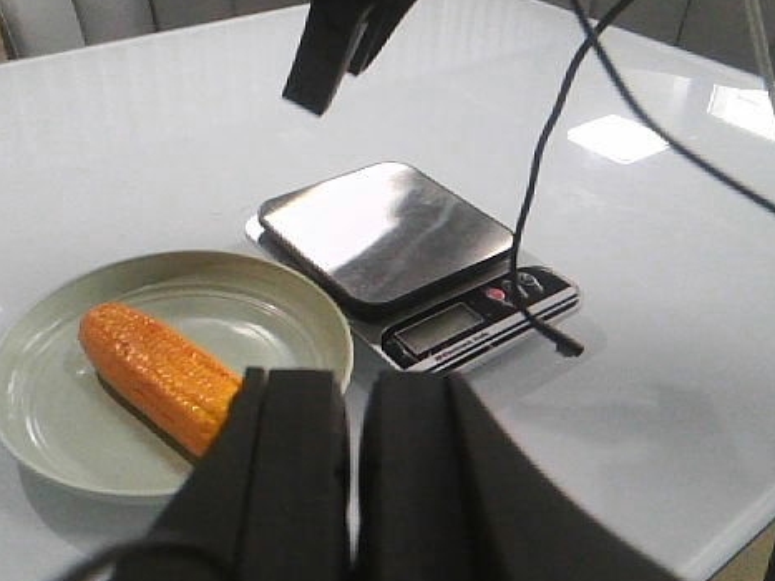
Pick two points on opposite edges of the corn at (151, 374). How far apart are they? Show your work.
True size ~ 4.2 cm
Endpoints: (130, 401), (182, 336)
Size in pixels = sqrt((182 - 130)**2 + (401 - 336)**2) = 83 px
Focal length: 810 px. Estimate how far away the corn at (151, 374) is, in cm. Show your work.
Depth = focal length * true size / size in pixels = 810 * 4.2 / 83 = 41.0 cm
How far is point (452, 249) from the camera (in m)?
0.530
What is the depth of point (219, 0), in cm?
125.2
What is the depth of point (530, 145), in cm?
74.2
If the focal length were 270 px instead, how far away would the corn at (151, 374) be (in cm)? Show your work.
Depth = focal length * true size / size in pixels = 270 * 4.2 / 83 = 13.7 cm
